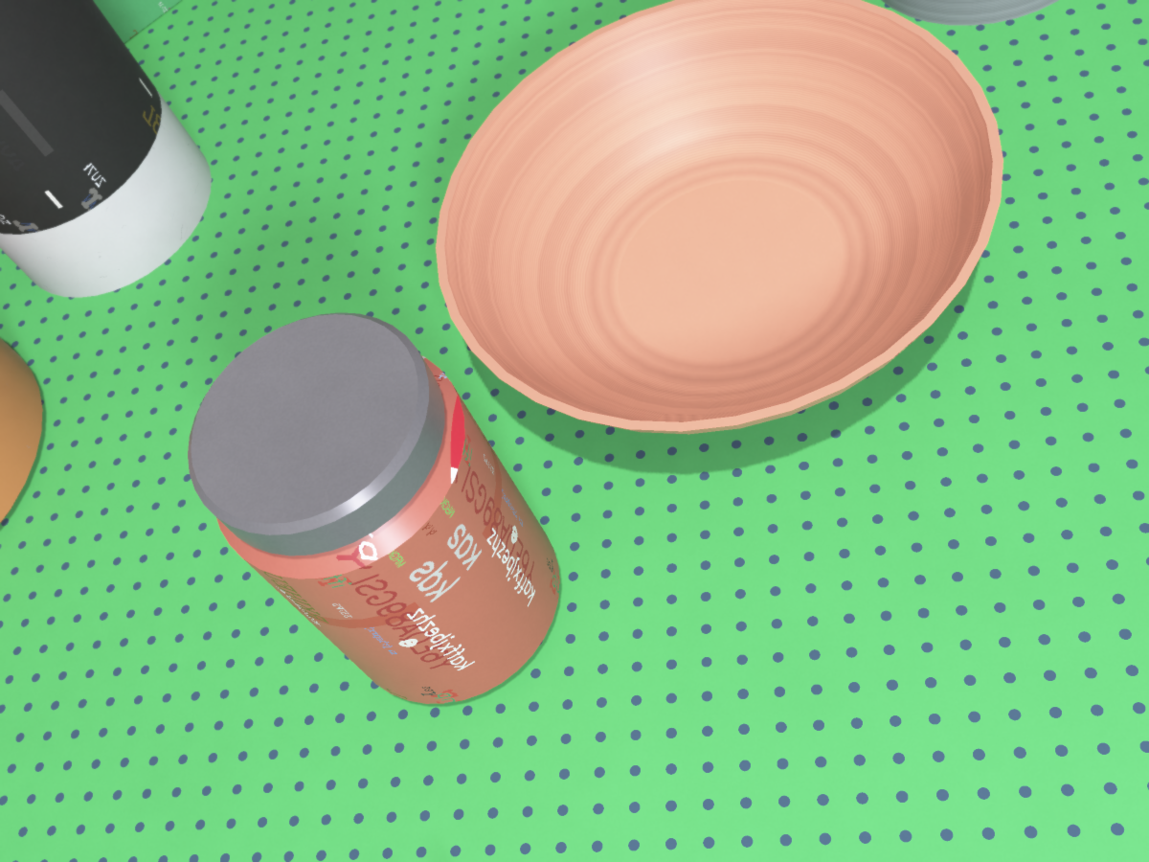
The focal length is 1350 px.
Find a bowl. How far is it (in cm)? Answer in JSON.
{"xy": [719, 212], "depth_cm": 47.1}
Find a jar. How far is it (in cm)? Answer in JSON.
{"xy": [375, 507], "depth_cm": 31.6}
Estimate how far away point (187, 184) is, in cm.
53.9
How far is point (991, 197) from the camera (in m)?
0.393
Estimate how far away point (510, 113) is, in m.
0.471
